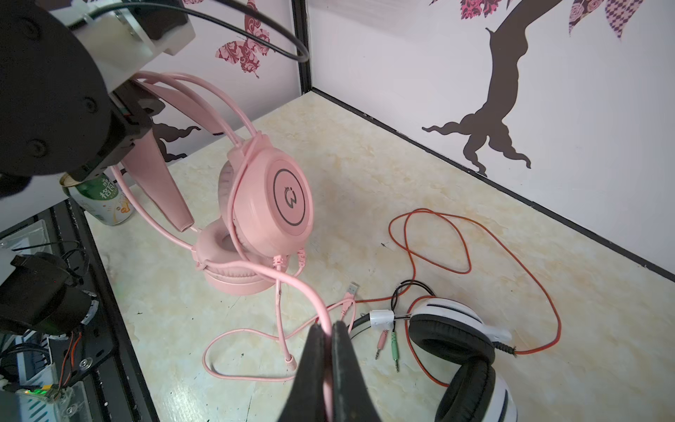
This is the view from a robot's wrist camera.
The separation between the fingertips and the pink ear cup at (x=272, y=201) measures 127 millimetres.
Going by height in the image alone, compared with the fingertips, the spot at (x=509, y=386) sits lower.
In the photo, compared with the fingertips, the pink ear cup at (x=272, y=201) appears higher.
